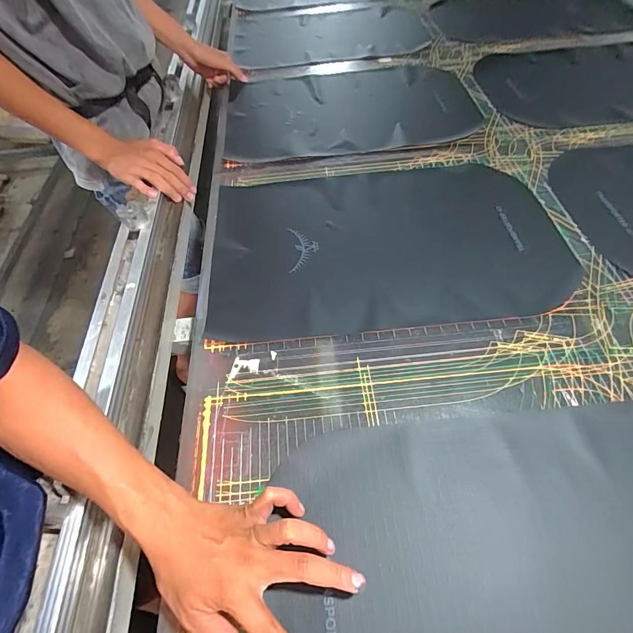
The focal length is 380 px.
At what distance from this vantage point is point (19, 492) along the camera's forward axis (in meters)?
0.33

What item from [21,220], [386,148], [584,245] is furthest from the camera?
[21,220]

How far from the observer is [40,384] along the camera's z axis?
1.086ft

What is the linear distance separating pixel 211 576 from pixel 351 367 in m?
0.25

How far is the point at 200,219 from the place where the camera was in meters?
0.94

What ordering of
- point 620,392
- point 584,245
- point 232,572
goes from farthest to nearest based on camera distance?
point 584,245
point 620,392
point 232,572

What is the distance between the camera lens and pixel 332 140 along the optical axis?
73.8 cm

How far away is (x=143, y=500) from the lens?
0.32 meters

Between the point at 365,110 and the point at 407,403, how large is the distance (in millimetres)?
648

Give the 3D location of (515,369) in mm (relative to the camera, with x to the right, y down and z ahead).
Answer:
(233, 63, 446)

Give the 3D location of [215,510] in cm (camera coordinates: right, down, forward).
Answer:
(-9.1, 17.5, 34.2)

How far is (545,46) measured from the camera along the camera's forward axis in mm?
907

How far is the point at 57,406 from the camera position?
0.33m

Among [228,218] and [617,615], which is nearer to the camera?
[617,615]

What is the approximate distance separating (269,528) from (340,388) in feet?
0.55

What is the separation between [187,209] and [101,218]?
1.45m

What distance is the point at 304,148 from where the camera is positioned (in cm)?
71.8

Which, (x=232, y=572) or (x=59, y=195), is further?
(x=59, y=195)

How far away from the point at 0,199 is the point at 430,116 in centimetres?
209.1

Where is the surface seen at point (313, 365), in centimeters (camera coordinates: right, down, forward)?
(-0.4, 5.9, 46.4)

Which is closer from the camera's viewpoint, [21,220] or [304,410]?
[304,410]

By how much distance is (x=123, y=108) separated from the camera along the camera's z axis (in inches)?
26.64

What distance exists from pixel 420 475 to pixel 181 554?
0.23 meters
